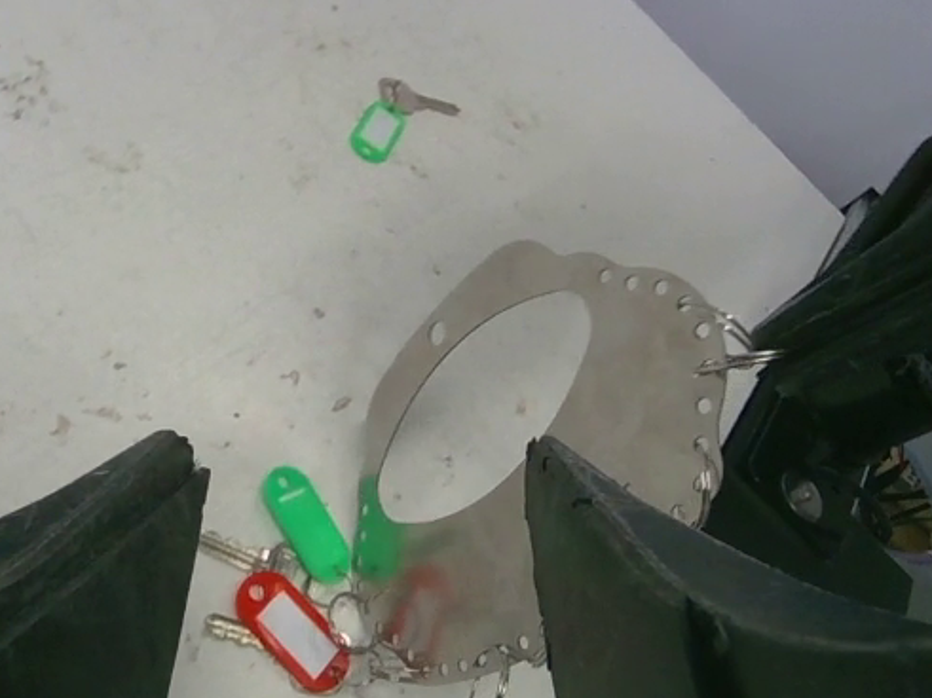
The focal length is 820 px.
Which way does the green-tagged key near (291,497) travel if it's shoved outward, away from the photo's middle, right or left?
left

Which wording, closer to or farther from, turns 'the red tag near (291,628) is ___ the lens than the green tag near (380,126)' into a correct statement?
closer to

